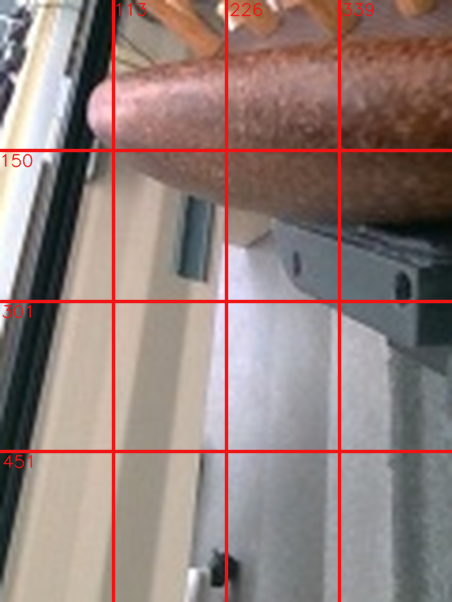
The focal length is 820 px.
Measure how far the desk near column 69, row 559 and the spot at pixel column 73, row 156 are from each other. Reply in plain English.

My estimate is 58 centimetres.

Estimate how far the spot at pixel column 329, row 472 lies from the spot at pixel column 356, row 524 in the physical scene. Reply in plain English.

That's roughly 13 centimetres.

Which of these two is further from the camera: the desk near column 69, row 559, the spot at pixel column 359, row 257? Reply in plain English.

The desk near column 69, row 559.

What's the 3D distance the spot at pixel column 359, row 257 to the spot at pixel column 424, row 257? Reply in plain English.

Approximately 1 centimetre.

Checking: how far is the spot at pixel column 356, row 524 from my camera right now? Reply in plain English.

Close to 151 centimetres.

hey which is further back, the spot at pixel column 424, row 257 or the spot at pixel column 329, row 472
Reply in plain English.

My answer is the spot at pixel column 329, row 472.

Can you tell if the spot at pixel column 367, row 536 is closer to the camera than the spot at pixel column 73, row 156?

No

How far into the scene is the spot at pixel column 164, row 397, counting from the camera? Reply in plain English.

Its depth is about 139 centimetres.

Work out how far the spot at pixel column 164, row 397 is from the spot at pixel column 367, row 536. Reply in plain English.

That's roughly 43 centimetres.

